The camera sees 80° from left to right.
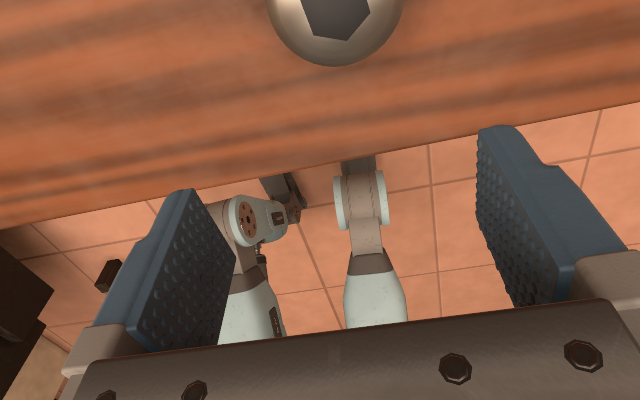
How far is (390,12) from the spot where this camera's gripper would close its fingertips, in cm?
19.6

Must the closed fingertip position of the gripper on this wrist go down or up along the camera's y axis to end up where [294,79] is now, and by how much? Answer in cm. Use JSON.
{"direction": "up", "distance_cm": 11.1}

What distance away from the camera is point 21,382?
2046 mm

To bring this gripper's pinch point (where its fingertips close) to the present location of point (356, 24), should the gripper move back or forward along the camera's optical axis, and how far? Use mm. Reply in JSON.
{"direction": "forward", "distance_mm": 130}

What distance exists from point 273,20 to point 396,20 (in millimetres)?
90

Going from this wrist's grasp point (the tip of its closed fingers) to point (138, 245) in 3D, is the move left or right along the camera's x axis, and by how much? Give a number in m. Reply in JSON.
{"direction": "left", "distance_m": 0.059}

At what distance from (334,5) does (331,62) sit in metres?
0.050

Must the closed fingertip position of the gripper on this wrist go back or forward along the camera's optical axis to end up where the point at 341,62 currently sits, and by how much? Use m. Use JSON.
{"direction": "forward", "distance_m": 0.165}

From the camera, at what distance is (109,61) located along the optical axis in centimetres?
33.7

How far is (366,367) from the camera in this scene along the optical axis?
61 mm

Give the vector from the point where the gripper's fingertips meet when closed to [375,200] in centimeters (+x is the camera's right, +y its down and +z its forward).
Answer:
(11.4, 0.0, 69.5)

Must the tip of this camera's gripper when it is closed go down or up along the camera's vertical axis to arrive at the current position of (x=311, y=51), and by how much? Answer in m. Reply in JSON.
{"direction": "up", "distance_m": 0.113}

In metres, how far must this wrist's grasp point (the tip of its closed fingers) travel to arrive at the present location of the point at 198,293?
0.054

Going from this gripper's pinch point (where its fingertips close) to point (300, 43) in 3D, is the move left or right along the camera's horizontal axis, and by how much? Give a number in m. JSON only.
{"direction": "left", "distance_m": 0.021}

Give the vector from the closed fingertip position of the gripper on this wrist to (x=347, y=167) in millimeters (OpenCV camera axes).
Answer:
(92, -117, 1225)

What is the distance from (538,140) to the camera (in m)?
1.300

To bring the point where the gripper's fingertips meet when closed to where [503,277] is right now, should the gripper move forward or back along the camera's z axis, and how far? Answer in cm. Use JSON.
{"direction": "back", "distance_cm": 2.0}

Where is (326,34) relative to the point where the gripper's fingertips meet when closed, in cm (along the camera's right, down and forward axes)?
(-0.2, -11.7, 13.4)

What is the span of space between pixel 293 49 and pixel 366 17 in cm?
6.3

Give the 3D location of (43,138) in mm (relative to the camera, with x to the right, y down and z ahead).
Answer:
(-286, -64, 392)
